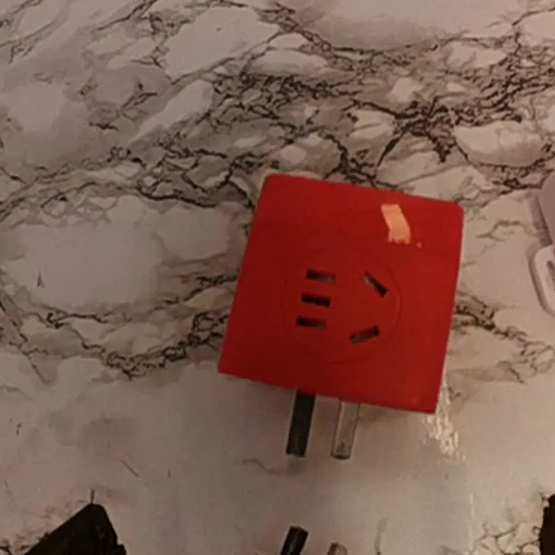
Does 10cm of forward motion overshoot the red plug cube seen at (341, 310), in terms of where the gripper's fingertips end up?
A: No
B: Yes
B
Is the red plug cube seen at (341, 310) aligned with the gripper's pointing axis to within 1cm?
A: No
B: Yes
A
